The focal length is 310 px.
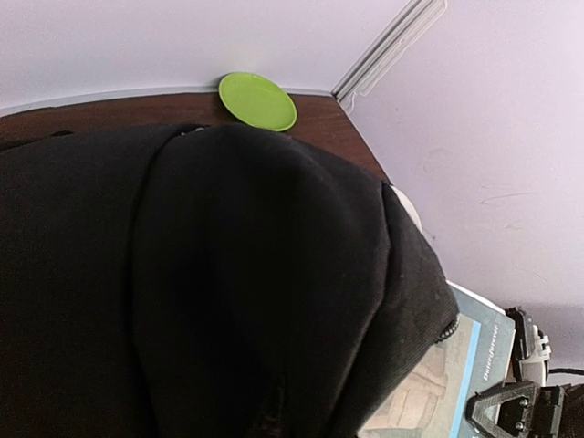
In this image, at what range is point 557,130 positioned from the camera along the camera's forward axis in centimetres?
40.7

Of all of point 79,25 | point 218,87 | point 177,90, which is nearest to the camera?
point 79,25

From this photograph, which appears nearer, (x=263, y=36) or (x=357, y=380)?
(x=357, y=380)

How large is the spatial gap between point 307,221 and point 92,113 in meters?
0.411

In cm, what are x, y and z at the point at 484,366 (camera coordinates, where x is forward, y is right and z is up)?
(19.9, 14.8, -11.1)

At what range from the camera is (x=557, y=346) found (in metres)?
0.480

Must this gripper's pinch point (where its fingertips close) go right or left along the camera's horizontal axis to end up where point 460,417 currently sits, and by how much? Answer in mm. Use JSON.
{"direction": "right", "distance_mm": 117}

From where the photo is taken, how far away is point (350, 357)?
0.081 meters

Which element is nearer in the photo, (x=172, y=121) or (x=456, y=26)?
(x=172, y=121)

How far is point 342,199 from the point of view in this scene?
0.343 ft

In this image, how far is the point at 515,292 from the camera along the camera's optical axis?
54.3cm

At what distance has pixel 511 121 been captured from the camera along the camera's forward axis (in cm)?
47.2

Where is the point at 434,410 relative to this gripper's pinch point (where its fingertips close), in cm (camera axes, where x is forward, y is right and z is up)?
(7.5, 8.9, -6.9)

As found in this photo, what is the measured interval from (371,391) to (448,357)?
14.3cm

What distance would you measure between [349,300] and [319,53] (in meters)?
0.612

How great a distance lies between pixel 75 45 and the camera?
28.0 centimetres

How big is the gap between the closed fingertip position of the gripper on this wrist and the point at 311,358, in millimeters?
18

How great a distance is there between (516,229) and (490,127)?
0.212 m

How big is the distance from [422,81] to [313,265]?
645 mm

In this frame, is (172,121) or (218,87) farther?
(218,87)

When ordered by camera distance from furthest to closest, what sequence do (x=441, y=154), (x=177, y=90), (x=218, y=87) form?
(x=441, y=154) > (x=218, y=87) > (x=177, y=90)

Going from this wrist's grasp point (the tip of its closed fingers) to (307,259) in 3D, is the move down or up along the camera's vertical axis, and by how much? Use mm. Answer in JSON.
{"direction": "up", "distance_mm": 43}

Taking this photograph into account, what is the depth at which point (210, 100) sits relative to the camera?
1.545ft

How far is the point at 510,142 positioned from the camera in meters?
0.486

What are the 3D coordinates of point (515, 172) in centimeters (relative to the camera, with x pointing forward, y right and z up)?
(49.5, 42.1, 10.8)

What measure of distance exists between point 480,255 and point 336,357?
63.8 centimetres

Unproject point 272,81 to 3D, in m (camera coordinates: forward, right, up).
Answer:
(0.584, -0.057, 0.302)
